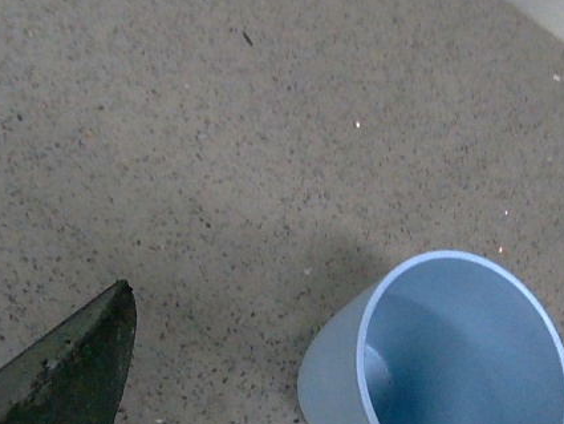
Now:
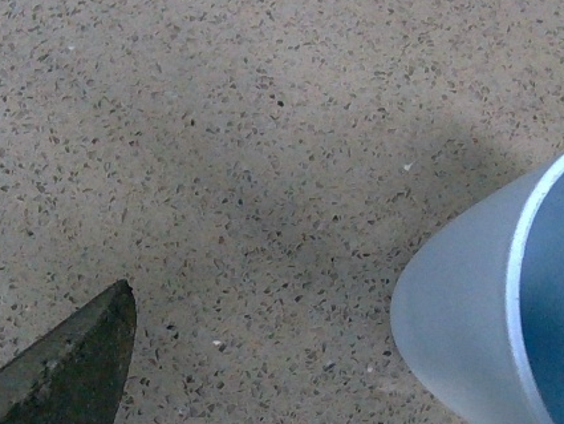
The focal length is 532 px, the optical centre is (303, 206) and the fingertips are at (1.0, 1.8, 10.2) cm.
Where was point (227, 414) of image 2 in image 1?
out of view
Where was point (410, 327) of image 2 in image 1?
[309, 398]
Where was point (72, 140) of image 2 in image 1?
[39, 259]
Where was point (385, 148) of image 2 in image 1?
[290, 257]
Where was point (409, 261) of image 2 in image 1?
[310, 345]
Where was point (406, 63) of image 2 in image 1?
[304, 191]
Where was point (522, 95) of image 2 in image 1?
[392, 213]
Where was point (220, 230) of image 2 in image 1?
[162, 328]
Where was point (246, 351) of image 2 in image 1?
out of view
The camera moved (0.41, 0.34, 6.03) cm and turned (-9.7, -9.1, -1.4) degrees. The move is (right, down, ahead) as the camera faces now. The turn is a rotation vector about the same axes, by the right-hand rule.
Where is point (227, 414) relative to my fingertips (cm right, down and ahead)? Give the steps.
Match in image 1: out of view, so can't triangulate
Depth ≈ 17.6 cm
Right of the camera = (x - centre x) * depth / focal length = (227 - 303) * 17.6 / 532 = -2.5 cm
Down from the camera = (y - centre y) * depth / focal length = (414 - 206) * 17.6 / 532 = 6.9 cm
From the fingertips = (right, down, depth) - fingertips = (-2.5, 6.9, 17.6) - (1.0, 1.8, 10.2) = (-3.5, 5.1, 7.4) cm
Is that point where the fingertips would close? no
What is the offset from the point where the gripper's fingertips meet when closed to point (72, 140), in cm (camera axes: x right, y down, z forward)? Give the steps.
Match in image 1: (39, 259)
Lens distortion: small
Corrected for the turn = (39, 259) rotated by (9.7, 9.1, 1.4) degrees = (138, 163)
Shift in x = 138 - 72 = 66 px
Pixels from centre = 138 - 303 = -165 px
Depth = (focal length * move right - pixels from centre * move ahead) / shift = (532 * 0.41 - (-165) * 6.03) / 66 = (218.12 - (-994.95)) / 66 = 1213.07 / 66 = 18.4 cm
Right of the camera = (x - centre x) * depth / focal length = (72 - 303) * 18.4 / 532 = -8.0 cm
Down from the camera = (y - centre y) * depth / focal length = (140 - 206) * 18.4 / 532 = -2.3 cm
From the fingertips = (right, down, depth) - fingertips = (-8.0, -2.3, 18.4) - (1.0, 1.8, 10.2) = (-9.0, -4.1, 8.2) cm
Is that point where the fingertips would close? no
